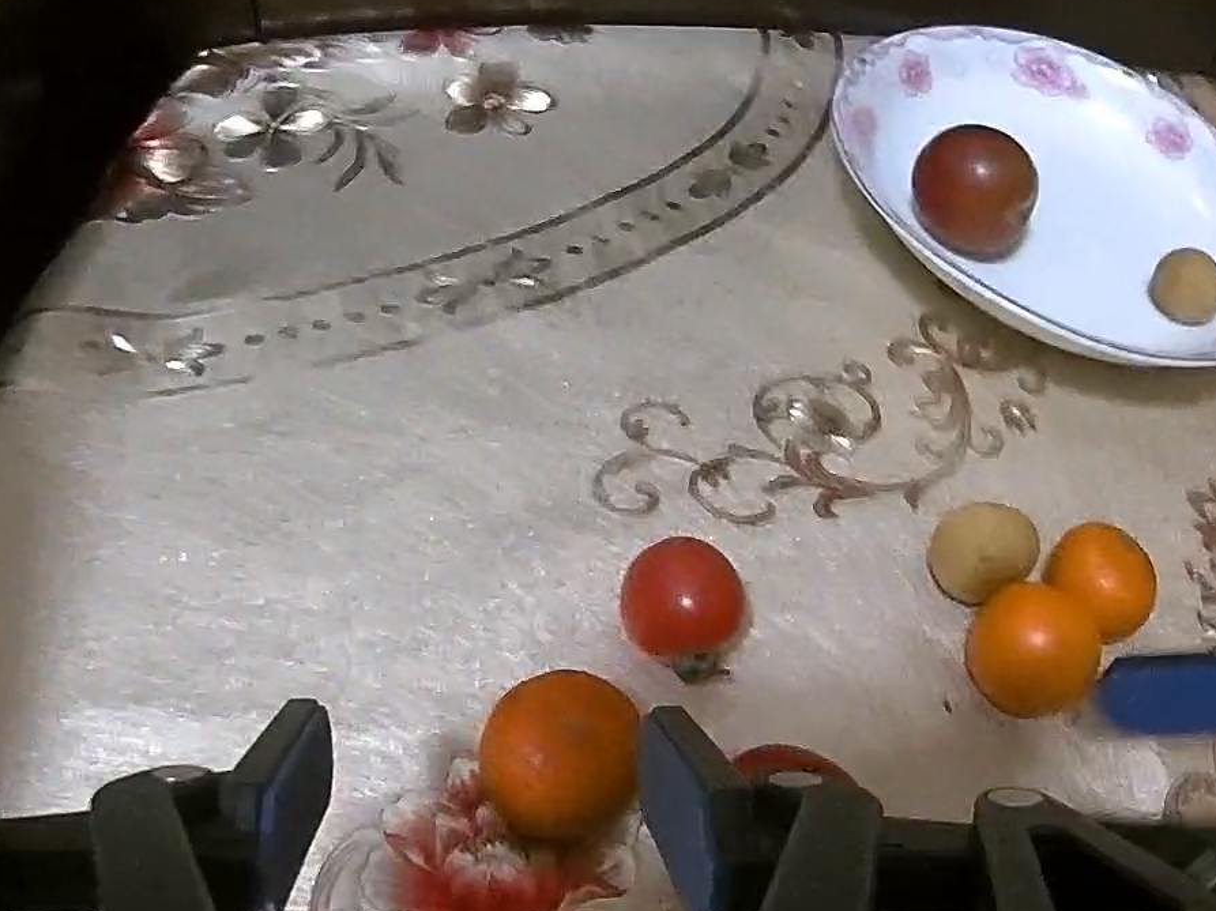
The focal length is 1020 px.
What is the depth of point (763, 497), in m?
0.256
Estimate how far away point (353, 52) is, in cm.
36.8
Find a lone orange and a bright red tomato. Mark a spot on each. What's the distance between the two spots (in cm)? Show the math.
Lone orange: at (560, 752), depth ~ 19.1 cm
Bright red tomato: at (682, 593), depth ~ 21.4 cm
Difference across the image ~ 4.0 cm
Depth difference = 21.4 - 19.1 = 2.3 cm
Distance = sqrt(difference across the image**2 + depth difference**2) = sqrt(4.0**2 + 2.3**2) = 4.6 cm
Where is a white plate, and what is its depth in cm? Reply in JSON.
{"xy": [1139, 185], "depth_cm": 31.5}
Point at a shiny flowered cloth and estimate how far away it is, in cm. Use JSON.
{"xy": [270, 524], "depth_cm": 25.0}
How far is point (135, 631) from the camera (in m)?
0.230
